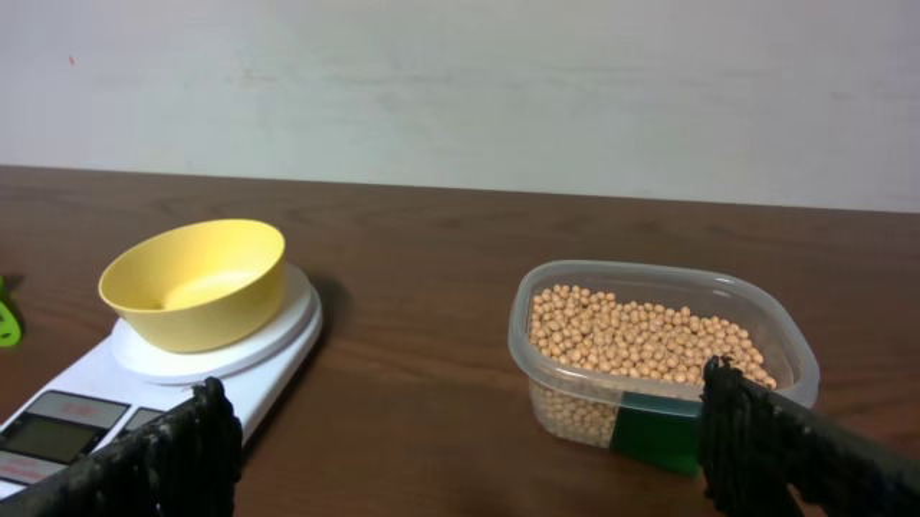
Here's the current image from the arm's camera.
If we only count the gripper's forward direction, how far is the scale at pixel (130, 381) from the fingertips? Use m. 0.172 m
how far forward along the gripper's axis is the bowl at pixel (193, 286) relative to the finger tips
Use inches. 9.8 in
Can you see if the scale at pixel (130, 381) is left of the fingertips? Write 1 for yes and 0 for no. 1
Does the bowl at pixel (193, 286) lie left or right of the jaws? Left
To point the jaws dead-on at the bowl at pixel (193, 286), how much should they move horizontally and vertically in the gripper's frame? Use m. Left by 0.208 m, down by 0.102 m
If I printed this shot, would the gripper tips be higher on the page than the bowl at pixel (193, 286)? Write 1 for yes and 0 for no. 0
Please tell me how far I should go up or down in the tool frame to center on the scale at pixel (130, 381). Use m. Down by 0.133 m
